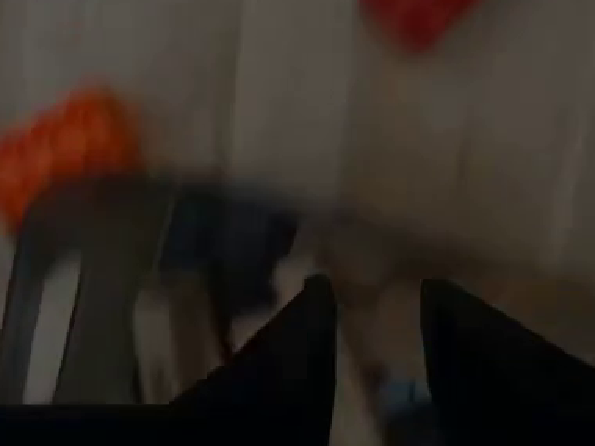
Depth comparison between pixel (584, 406) and pixel (68, 160): which is farther?
pixel (68, 160)
Depth comparison between pixel (318, 13) and pixel (445, 307): which is farther?
pixel (318, 13)
In three-dimensional space, how far apart are pixel (68, 160) and pixel (445, 307)?
16.8 centimetres
Tell me the distance between pixel (7, 193) and pixel (584, 406).
21.9 centimetres
how far away is pixel (472, 28) from pixel (318, 13)
5.9 centimetres
depth of pixel (7, 193)
21.2 centimetres
Range to pixel (22, 182)?
20.9 centimetres
From this vantage point, how far off is pixel (472, 28)?
18.6 centimetres
